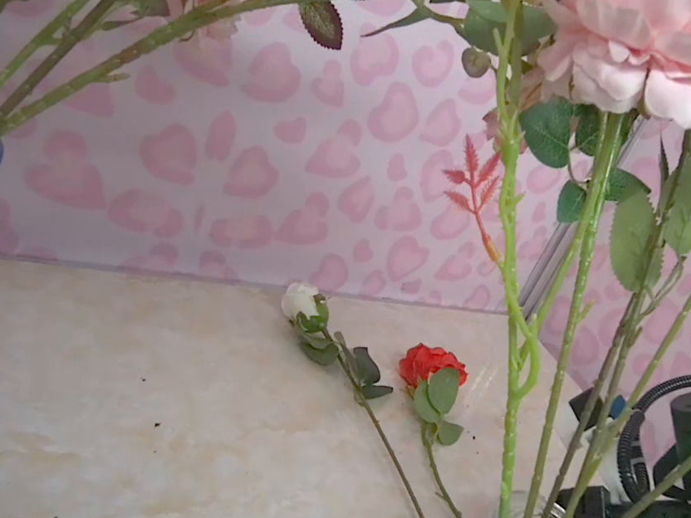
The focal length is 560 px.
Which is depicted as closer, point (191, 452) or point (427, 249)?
point (191, 452)

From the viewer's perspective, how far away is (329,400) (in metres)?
0.605

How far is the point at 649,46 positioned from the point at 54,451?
464 mm

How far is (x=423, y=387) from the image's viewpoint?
628 mm

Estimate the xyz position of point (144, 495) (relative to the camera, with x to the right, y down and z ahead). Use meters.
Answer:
(-0.146, 0.168, 0.447)

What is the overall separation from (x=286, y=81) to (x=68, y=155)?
0.226m

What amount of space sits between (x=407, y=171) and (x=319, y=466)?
16.06 inches

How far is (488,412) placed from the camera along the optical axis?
27.25 inches

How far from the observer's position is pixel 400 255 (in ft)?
2.792

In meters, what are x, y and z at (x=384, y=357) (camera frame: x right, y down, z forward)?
(0.053, 0.119, 0.711)

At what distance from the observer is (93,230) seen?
2.215 ft

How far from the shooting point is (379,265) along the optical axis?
847 millimetres

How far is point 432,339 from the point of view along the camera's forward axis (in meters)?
0.799

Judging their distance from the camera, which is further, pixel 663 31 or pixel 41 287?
pixel 41 287

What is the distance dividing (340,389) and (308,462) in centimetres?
11.6

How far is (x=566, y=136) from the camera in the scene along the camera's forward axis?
11.00 inches

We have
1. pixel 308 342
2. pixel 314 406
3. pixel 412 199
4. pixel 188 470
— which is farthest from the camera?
pixel 412 199

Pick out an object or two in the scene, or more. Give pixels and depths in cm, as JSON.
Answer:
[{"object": "white bud", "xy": [301, 299], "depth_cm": 68.0}, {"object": "red rose", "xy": [430, 364], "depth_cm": 65.2}]
